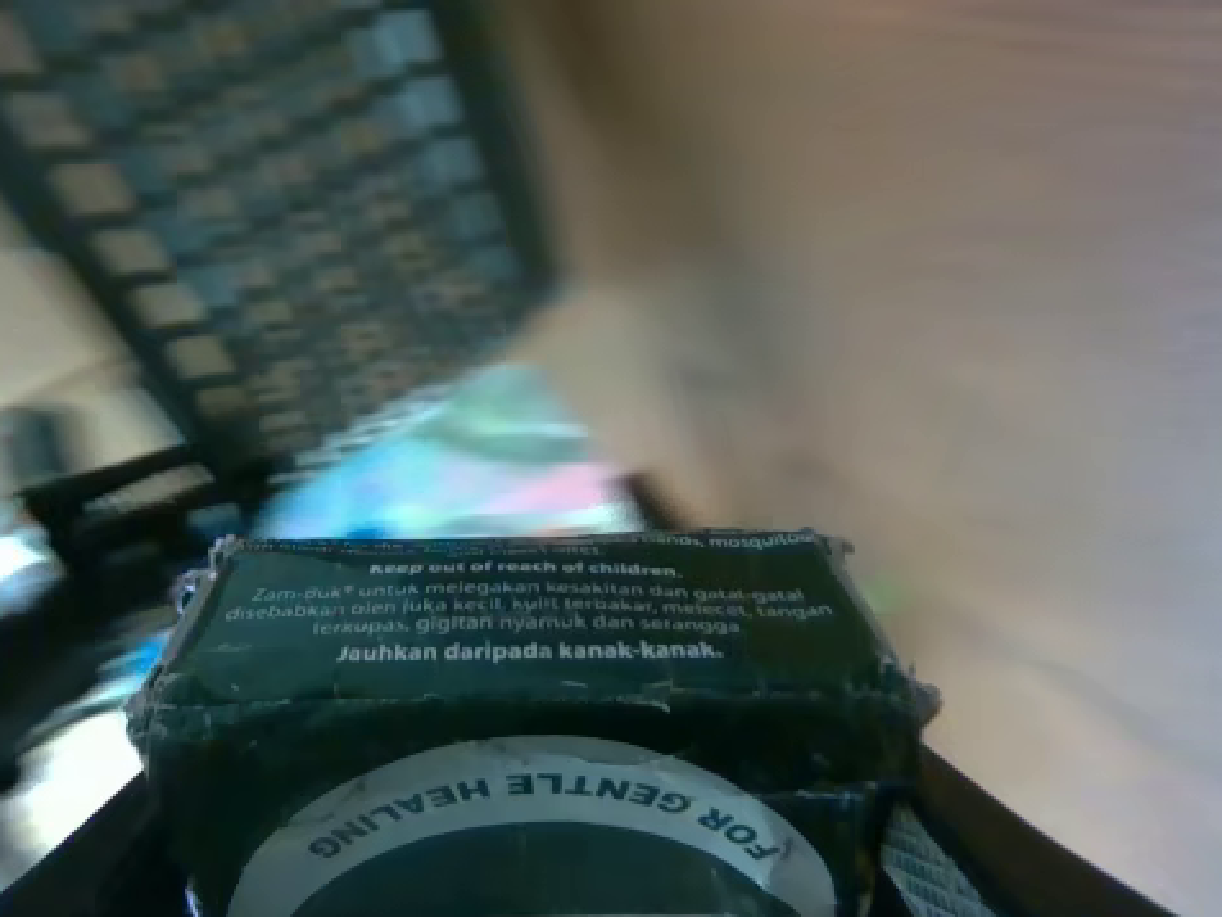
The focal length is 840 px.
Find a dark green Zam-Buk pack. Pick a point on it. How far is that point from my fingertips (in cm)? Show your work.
Where the fingertips would meet: at (496, 765), depth ≈ 9.5 cm
Dark green Zam-Buk pack: at (473, 730), depth ≈ 6.1 cm
Ahead = object depth − fingertip depth = 6.1 − 9.5 = -3.4 cm
Right of the fingertips ≈ -0.2 cm
Down from the fingertips ≈ -1.5 cm
Distance = √(ahead² + right² + down²) = √((-3.4)² + (-0.2)² + (-1.5)²) = 3.7 cm
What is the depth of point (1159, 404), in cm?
17.7
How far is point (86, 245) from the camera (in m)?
0.425
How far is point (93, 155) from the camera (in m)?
0.409
